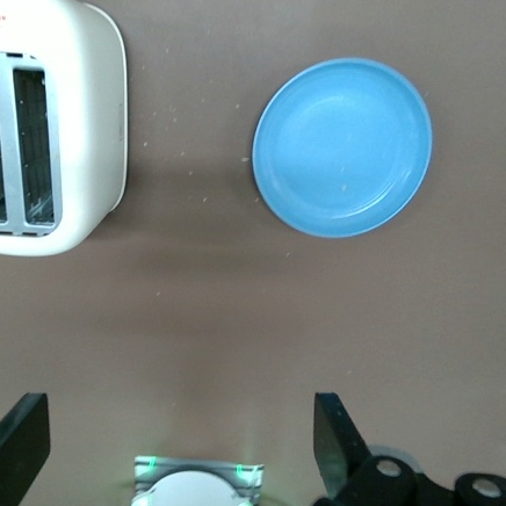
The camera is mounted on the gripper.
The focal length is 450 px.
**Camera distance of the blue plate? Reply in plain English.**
Roughly 52.0 cm.

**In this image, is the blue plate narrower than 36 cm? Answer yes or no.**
yes

